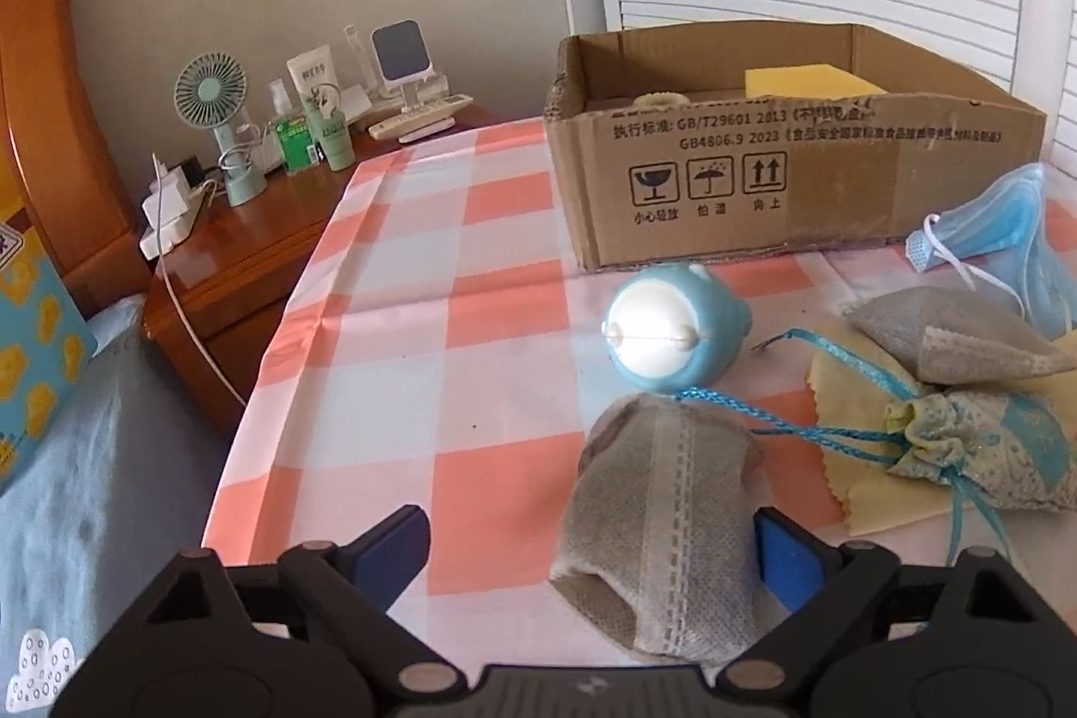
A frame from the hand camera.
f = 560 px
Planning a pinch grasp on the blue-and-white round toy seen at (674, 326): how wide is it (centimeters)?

~4.4 centimeters

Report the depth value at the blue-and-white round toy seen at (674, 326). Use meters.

~0.171 meters

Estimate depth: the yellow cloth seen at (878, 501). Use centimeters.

~14.7 centimeters

